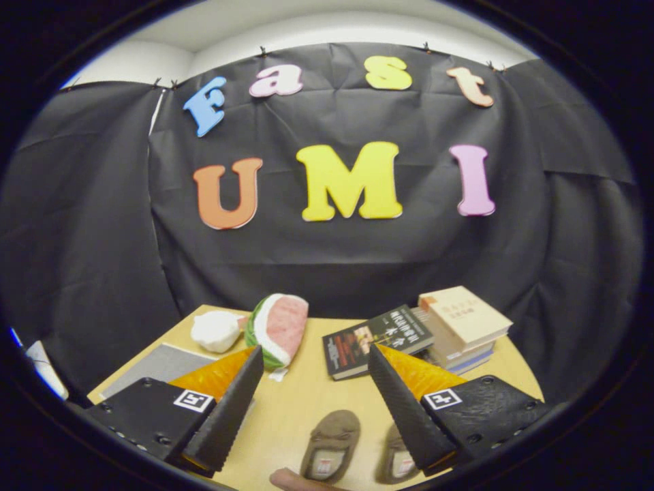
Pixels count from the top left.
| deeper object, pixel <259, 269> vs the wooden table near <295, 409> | pixel <259, 269> |
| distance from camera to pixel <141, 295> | 0.76 m |
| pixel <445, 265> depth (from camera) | 0.74 m |
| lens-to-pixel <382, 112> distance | 0.67 m |
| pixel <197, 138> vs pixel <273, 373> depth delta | 0.33 m |
